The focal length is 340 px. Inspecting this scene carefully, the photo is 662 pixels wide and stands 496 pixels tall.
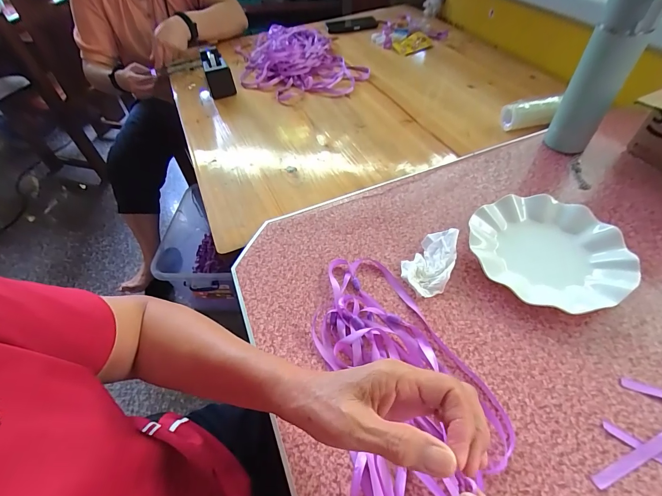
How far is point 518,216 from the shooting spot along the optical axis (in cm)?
47.5

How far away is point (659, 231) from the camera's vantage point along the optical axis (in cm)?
45.1

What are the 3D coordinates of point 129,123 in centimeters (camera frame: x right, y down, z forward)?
(-69.5, -43.0, 116.5)

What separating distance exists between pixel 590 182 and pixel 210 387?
0.595 meters

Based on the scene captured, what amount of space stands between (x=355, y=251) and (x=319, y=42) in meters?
0.759

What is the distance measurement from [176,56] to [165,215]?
2.731 feet

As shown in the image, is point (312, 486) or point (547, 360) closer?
point (312, 486)

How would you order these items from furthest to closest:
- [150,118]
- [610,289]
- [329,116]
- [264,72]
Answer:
[150,118]
[264,72]
[329,116]
[610,289]

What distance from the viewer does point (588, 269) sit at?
0.412 metres

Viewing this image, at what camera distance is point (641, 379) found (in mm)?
341

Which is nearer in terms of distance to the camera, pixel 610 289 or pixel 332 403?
pixel 332 403

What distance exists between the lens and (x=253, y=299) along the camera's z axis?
0.432 meters

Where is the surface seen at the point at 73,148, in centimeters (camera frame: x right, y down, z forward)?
(-133.3, -51.3, 174.3)

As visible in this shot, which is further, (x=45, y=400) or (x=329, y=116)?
(x=329, y=116)

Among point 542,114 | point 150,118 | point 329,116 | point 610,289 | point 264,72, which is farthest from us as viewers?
point 150,118

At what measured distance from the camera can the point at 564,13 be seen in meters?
1.062

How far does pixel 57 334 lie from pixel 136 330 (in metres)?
0.085

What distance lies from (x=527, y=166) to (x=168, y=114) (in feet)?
3.693

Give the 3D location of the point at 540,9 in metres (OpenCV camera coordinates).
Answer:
(0.653, -0.745, 1.052)

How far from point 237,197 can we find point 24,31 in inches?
65.42

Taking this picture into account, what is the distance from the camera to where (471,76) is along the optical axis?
0.938 metres

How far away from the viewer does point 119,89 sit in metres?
1.075

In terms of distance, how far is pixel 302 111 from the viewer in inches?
31.00
